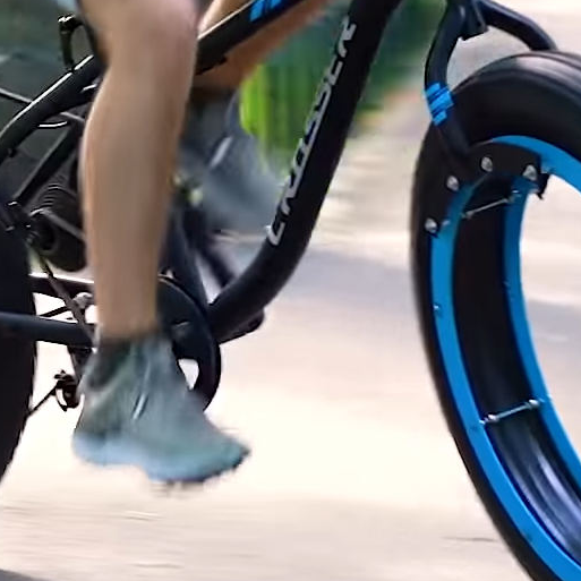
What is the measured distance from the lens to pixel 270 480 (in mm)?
9499

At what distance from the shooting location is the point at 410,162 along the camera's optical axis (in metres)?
14.3

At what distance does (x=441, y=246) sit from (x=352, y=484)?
1656 mm

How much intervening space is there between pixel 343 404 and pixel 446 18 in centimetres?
284

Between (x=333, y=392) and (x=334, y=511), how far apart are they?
1.35 m

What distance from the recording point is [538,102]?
7.30 metres

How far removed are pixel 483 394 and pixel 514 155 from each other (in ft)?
2.08

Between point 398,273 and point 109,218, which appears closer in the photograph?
point 109,218

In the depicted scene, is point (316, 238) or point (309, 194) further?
point (316, 238)

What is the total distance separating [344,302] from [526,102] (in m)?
4.49

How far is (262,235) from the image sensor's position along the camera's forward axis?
27.4ft

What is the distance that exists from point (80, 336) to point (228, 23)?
544mm

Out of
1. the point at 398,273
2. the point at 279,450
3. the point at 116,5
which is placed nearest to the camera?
the point at 116,5

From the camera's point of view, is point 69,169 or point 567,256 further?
point 567,256

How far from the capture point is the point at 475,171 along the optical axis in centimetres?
760

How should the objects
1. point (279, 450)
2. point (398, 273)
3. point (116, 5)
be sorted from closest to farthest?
point (116, 5), point (279, 450), point (398, 273)

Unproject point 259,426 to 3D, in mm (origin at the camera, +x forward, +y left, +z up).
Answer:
(10099, 57, -252)

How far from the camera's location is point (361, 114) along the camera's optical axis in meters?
15.2

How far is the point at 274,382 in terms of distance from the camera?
1065 centimetres

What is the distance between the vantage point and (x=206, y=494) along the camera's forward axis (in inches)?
368

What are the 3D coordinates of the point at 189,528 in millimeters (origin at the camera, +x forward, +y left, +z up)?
(9014, 167, -394)

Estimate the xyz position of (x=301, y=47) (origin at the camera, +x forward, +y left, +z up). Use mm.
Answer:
(14572, -30, 653)

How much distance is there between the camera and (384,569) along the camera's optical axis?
8.65 m
